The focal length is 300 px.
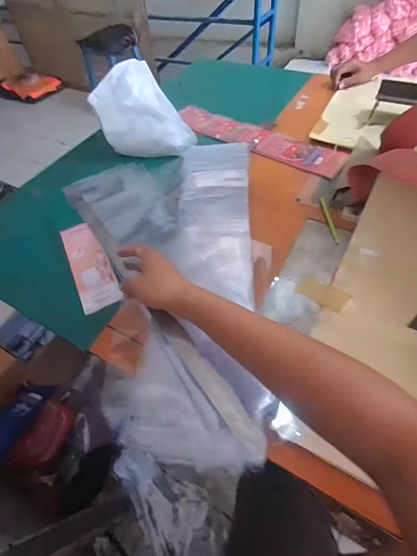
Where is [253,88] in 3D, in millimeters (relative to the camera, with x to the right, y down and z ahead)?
(196, -821, 1290)

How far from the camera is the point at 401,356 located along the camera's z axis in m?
0.433

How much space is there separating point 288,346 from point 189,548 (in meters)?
1.043

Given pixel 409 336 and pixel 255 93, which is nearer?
pixel 409 336

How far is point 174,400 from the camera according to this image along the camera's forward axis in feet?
1.362

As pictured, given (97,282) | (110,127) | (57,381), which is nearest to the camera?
(97,282)

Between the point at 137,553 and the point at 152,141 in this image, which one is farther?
the point at 137,553

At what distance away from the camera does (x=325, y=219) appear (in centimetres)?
62.7

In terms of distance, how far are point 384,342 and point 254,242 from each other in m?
0.286

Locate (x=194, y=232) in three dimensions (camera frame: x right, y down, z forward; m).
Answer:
(-0.028, -0.088, 0.580)

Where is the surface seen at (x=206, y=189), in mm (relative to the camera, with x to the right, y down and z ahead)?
(-6, -204, 688)

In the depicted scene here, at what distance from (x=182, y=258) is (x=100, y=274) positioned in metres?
0.184

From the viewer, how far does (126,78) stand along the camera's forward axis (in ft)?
2.437

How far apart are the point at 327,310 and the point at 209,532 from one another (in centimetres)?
96.3

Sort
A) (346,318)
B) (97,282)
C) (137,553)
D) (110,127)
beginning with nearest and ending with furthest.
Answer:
1. (346,318)
2. (97,282)
3. (110,127)
4. (137,553)

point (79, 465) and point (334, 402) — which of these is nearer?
point (334, 402)

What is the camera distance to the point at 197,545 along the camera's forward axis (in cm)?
96.9

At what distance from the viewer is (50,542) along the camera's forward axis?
2.428ft

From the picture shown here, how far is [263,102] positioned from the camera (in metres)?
1.314

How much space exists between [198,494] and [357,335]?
92.3 cm

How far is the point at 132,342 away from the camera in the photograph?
1.653 feet

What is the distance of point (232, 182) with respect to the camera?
69.4cm

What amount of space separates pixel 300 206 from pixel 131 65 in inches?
22.16
